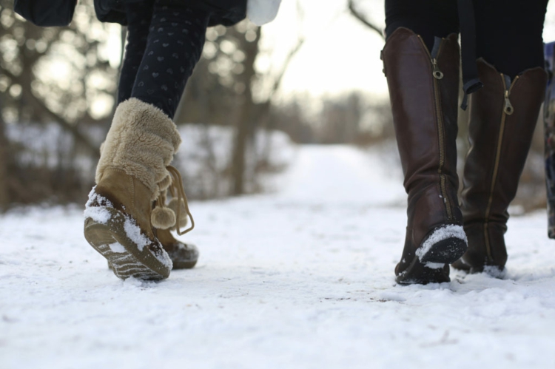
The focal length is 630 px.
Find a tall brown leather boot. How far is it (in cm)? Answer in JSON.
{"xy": [427, 151], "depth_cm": 109.8}
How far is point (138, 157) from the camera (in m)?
1.079
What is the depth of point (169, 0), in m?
1.158
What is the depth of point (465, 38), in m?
1.131
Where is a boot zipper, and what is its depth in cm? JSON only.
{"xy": [497, 154], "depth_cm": 125.7}
